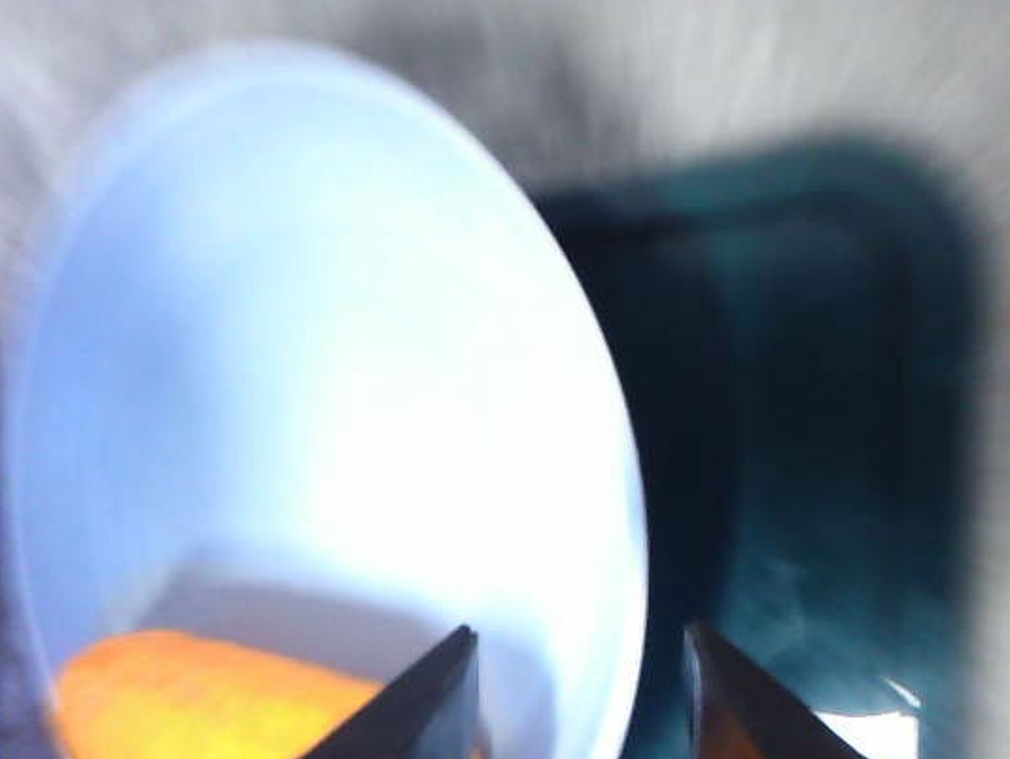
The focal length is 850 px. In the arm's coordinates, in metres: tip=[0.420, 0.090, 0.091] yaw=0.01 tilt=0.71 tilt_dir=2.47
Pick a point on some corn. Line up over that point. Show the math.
Corn: at (174, 722)
Spot straight below the gripper: (740, 607)
Offset right in the image: about -0.111 m
Offset up in the image: about -0.029 m
Image right, in the arm's axes = (cos(yaw), sin(yaw)) = (cos(0.01), sin(0.01)) = (1.000, 0.010)
Image up, in the arm's axes = (-sin(yaw), cos(yaw)) = (-0.010, 1.000)
Move = offset right * image right + offset up * image up = -0.111 * (1.000, 0.010) + (-0.029) * (-0.010, 1.000) = (-0.111, -0.030) m
New position = tip + move = (0.420, 0.090) + (-0.111, -0.030) = (0.309, 0.060) m
Distance to move = sqrt((-0.111)^2 + (-0.030)^2) = 0.115 m
Already lined up (within 0.02 m)? 0.115 >= 0.02, so no
